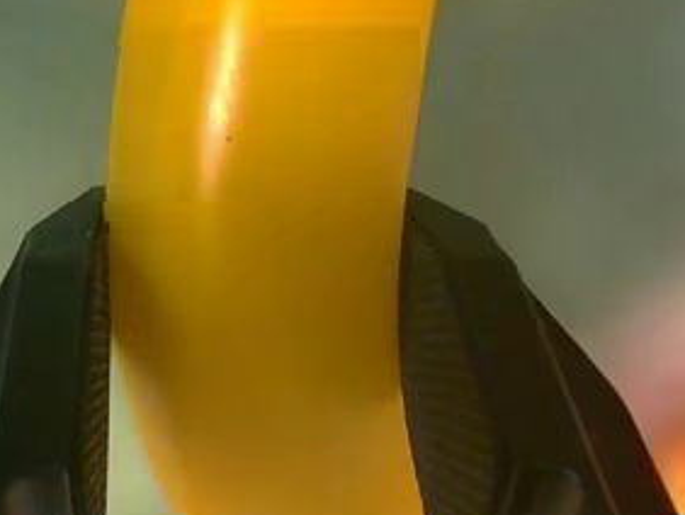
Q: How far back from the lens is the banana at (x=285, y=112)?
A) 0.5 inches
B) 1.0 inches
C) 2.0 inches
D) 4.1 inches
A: D
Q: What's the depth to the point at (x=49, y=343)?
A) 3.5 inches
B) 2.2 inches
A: A
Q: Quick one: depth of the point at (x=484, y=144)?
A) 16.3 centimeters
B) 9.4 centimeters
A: A
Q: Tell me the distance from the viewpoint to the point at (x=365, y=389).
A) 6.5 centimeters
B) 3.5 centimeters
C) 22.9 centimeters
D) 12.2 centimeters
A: D
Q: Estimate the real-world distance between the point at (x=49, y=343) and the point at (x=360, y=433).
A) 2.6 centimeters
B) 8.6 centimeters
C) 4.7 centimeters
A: C
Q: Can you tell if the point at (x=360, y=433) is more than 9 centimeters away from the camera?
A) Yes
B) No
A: A
